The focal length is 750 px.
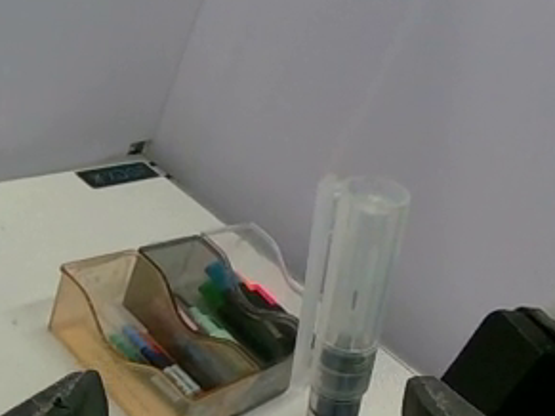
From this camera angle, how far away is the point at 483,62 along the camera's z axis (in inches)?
29.62

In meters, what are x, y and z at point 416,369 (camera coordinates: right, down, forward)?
(0.158, 0.183, 0.836)

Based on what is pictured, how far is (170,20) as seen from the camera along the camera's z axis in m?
0.891

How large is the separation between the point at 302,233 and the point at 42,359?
0.388 m

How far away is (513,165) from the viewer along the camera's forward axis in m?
0.749

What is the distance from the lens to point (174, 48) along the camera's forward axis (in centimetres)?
92.7

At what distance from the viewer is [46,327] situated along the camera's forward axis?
2.008 feet

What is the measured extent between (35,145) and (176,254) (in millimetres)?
246

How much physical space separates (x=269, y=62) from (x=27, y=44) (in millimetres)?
269

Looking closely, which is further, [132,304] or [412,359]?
[412,359]

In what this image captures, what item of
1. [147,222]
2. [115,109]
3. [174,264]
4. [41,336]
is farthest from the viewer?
[115,109]

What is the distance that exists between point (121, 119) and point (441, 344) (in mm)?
460

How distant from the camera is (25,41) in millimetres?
742

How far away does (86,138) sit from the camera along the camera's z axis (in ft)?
2.924

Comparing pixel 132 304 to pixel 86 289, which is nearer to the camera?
pixel 86 289

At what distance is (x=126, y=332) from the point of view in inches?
24.82

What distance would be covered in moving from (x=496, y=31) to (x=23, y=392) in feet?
1.768

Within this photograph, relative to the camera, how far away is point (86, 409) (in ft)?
0.443

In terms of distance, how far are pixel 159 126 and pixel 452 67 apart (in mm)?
395

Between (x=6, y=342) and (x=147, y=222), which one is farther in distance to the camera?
(x=147, y=222)

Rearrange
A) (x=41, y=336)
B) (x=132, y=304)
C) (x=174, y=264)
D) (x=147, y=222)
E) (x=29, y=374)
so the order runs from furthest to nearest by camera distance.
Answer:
1. (x=147, y=222)
2. (x=174, y=264)
3. (x=132, y=304)
4. (x=41, y=336)
5. (x=29, y=374)

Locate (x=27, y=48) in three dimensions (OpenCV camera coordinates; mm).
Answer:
(-243, -153, 750)

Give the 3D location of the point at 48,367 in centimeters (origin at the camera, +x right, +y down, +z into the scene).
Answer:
(-17.9, 12.4, 57.4)
